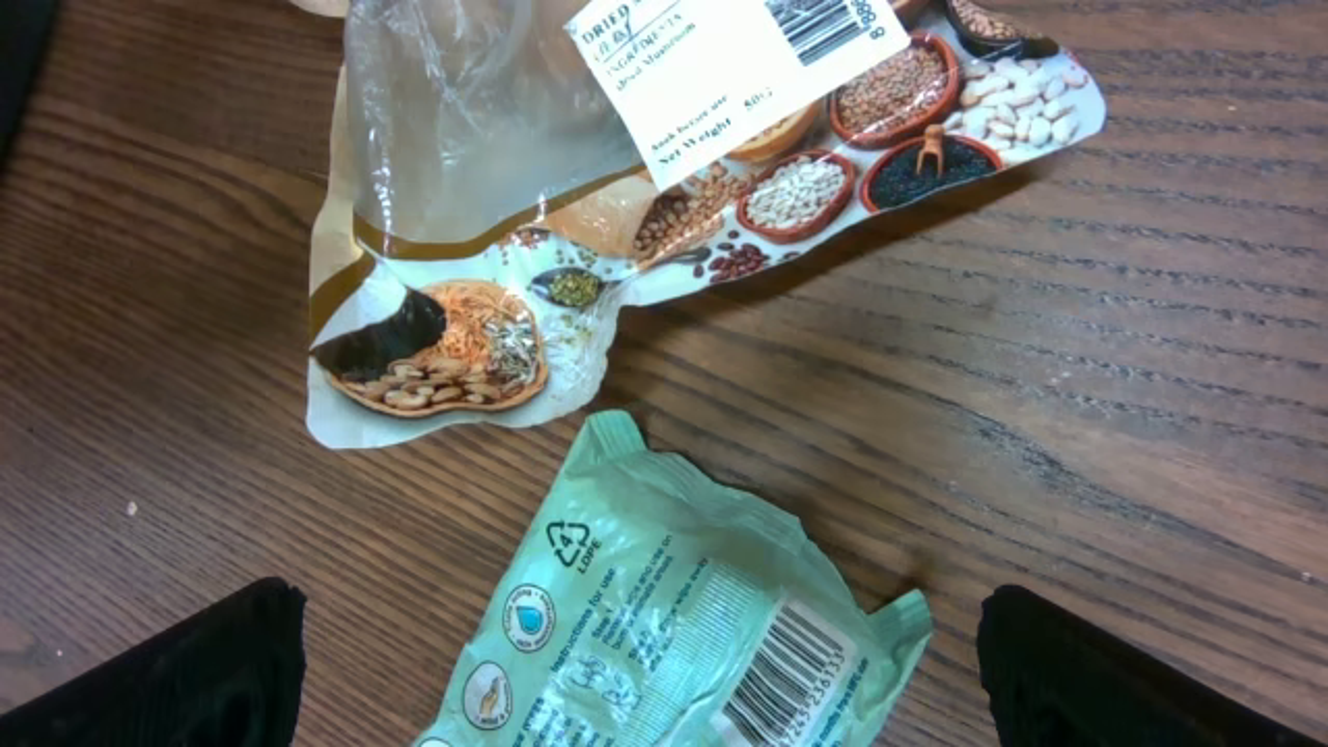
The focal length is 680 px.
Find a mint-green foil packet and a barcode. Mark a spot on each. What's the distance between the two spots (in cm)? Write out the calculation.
Mint-green foil packet: at (679, 633), depth ~ 12.5 cm
Barcode: at (772, 708), depth ~ 11.9 cm
Offset across the image ~ 2.0 cm
Depth offset = 12.5 - 11.9 = 0.6 cm
Straight-line distance = sqrt(offset across the image**2 + depth offset**2) = sqrt(2.0**2 + 0.6**2) = 2.1 cm
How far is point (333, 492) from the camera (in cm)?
17.8
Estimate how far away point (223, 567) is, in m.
0.19
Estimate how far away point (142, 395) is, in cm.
20.2
